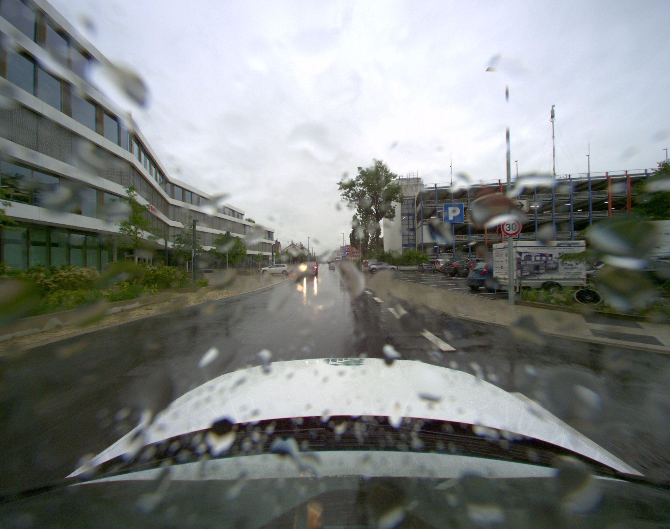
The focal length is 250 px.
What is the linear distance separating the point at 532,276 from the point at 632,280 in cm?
498

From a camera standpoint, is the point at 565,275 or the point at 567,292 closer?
the point at 567,292

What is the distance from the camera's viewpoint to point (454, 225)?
4279 centimetres

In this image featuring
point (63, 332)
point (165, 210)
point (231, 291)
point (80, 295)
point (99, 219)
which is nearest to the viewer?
point (63, 332)

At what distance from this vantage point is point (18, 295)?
260 inches

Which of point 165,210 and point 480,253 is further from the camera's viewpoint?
point 165,210

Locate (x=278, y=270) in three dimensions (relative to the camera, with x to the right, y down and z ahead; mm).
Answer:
(-7861, 899, 32109)

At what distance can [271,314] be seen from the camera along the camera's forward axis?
24.4 feet

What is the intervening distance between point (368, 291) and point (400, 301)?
3897 mm

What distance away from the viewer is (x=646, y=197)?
3493 centimetres

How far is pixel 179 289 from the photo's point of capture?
12966 mm

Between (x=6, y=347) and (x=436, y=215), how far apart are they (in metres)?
46.1

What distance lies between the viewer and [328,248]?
5317 cm

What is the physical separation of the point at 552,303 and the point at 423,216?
38.1 meters

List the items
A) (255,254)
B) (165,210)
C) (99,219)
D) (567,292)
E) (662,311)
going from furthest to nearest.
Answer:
1. (255,254)
2. (165,210)
3. (99,219)
4. (567,292)
5. (662,311)

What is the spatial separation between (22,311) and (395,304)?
35.3 feet

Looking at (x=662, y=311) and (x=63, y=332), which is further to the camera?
(x=662, y=311)

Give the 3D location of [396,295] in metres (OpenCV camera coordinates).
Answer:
(2.75, 1.55, 12.09)

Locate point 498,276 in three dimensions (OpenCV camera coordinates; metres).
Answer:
(6.53, 0.55, 10.32)

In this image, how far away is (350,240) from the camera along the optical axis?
179ft

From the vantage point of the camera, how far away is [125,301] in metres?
8.23

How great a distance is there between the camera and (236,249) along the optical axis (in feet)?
123

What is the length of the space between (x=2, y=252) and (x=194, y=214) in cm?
3740
